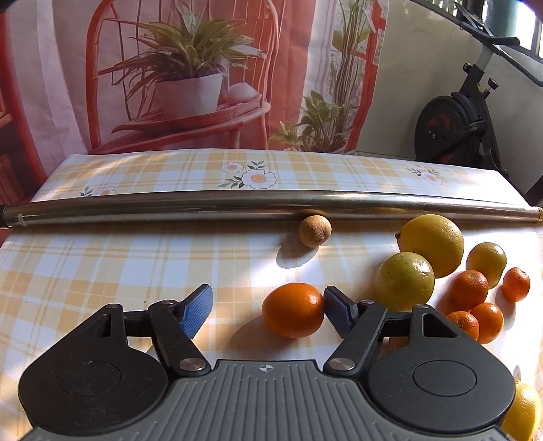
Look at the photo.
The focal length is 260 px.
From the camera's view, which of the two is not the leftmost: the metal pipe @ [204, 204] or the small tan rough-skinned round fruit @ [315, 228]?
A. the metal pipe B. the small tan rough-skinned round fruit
B
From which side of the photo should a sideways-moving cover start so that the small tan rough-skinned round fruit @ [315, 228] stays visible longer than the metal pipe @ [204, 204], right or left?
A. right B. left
B
